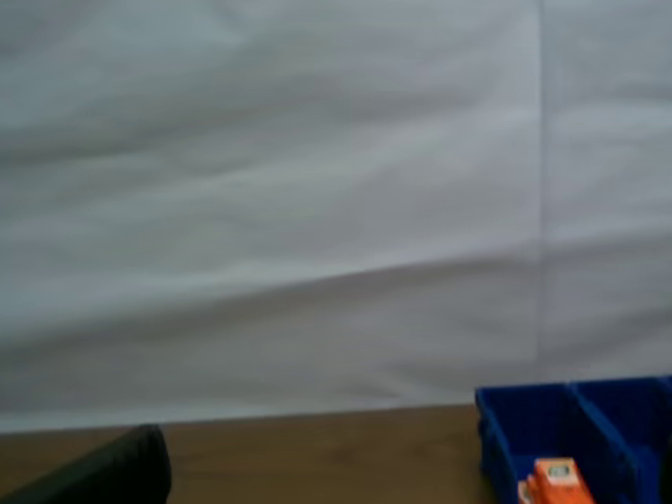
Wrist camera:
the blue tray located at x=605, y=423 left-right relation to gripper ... right
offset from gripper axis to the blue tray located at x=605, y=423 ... right by 15.8cm, then down by 23.9cm
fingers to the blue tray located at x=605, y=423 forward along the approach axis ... 27.7cm
